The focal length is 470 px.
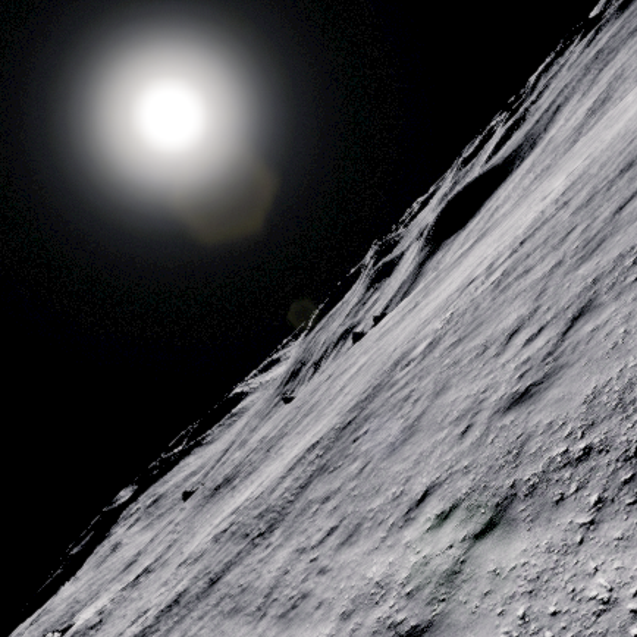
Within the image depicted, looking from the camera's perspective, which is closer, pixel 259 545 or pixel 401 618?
pixel 401 618

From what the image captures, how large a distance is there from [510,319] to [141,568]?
40.7 meters

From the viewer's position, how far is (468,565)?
203 inches

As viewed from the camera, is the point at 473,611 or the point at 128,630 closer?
the point at 473,611

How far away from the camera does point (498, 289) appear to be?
14.0m

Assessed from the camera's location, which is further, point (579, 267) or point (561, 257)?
point (561, 257)

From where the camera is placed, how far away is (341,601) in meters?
7.03

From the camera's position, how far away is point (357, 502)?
9992 millimetres

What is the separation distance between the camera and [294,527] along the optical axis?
12618 millimetres

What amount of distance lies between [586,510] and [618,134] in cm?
1610

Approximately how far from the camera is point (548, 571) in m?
4.12

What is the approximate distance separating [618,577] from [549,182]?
2211 centimetres

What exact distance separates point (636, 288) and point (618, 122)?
1520 cm

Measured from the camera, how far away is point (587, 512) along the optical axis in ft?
14.2

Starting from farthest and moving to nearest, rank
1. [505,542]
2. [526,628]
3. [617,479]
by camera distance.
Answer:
[505,542], [617,479], [526,628]

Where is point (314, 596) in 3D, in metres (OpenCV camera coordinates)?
(-0.06, 5.02, 7.96)

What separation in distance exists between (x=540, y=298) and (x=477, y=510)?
585 centimetres

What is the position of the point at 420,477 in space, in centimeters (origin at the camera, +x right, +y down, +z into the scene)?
(187, 293, 823)

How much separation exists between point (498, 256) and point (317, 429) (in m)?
11.4

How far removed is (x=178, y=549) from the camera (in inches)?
1199

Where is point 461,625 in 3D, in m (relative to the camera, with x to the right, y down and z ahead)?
(1.48, 3.17, 4.46)

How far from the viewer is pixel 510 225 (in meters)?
21.9

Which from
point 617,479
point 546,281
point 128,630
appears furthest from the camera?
point 128,630
